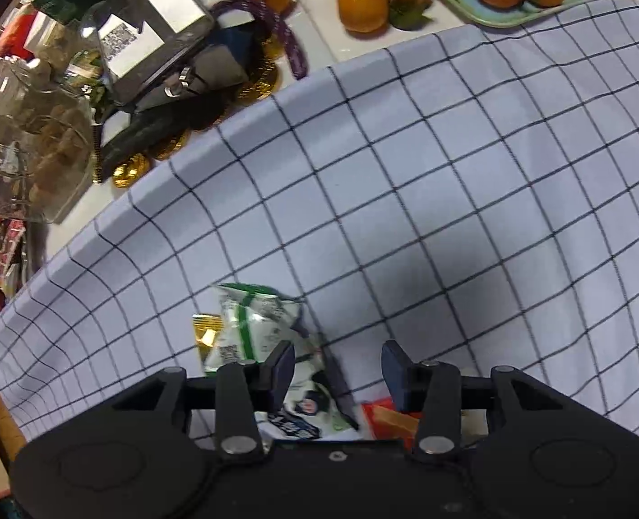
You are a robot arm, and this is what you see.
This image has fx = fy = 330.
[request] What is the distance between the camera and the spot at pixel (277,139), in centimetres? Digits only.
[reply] 21.7
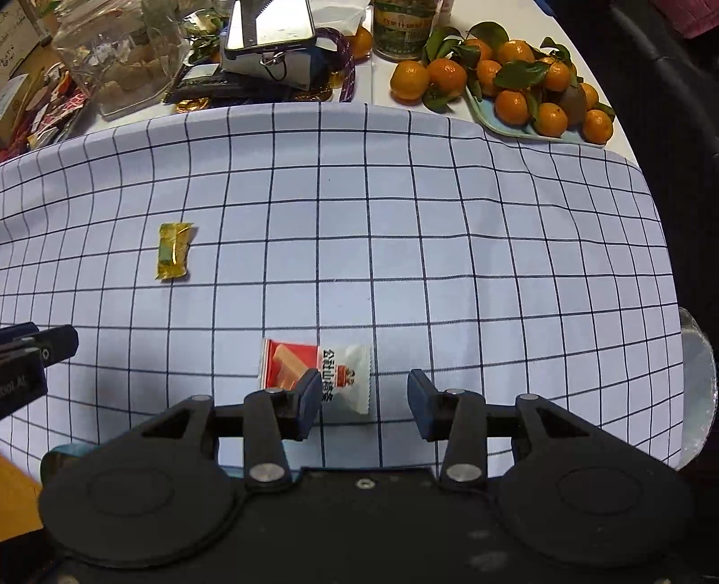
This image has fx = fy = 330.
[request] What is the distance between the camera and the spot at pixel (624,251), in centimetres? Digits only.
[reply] 28.5
